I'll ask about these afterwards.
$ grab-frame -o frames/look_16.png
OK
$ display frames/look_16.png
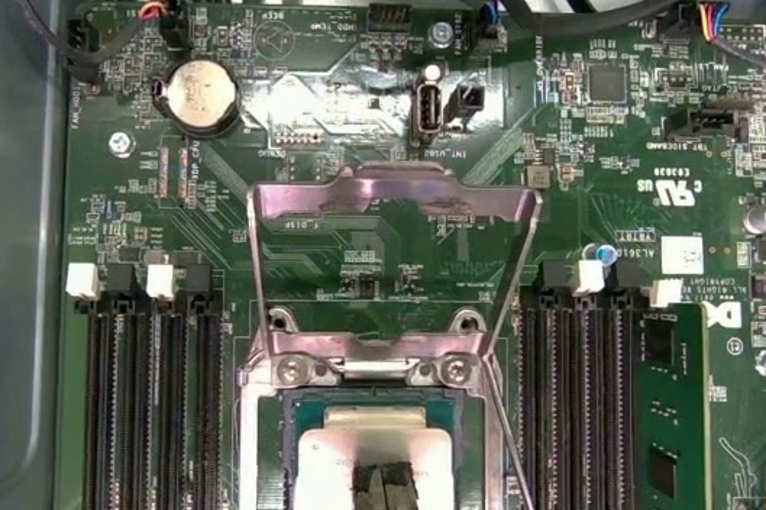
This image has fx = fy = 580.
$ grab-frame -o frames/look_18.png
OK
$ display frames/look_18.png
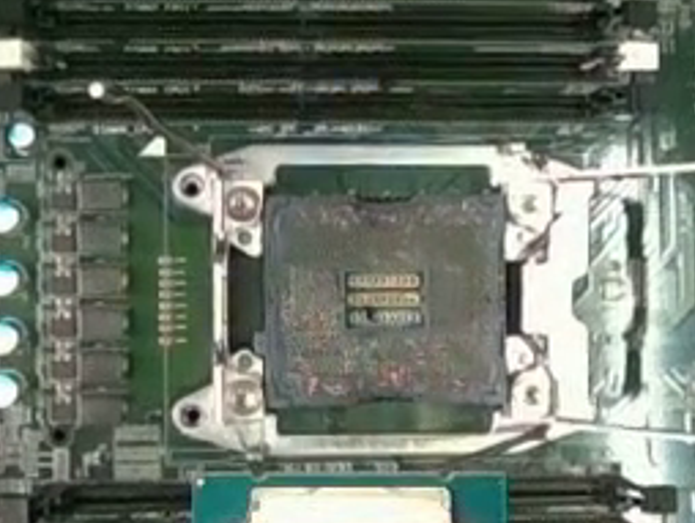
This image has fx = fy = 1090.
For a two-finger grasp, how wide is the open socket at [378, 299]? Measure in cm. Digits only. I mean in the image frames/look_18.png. 8.6
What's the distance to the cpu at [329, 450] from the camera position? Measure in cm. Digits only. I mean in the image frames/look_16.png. 15.8
